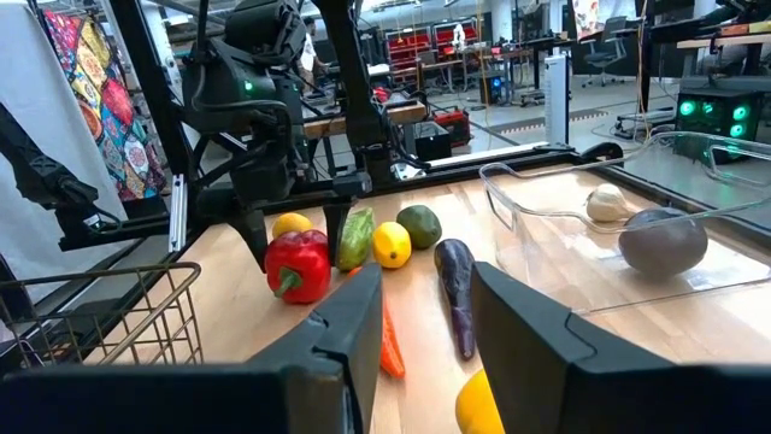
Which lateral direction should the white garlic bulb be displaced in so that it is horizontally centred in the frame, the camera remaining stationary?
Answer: Left
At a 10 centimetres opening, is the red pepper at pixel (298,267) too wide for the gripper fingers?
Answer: Nope
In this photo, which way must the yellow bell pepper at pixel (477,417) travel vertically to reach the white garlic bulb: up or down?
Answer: Up
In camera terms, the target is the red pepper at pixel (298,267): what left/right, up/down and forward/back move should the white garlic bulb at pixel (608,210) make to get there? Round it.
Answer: 37 centimetres to the left, 6 centimetres down and 6 centimetres back
